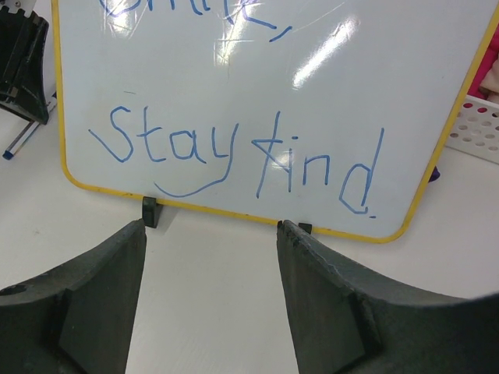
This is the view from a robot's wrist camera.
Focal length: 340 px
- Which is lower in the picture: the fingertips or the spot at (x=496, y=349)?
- the spot at (x=496, y=349)
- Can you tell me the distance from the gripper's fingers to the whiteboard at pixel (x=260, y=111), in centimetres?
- 17.3cm
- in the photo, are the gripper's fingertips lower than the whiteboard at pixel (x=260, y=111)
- yes
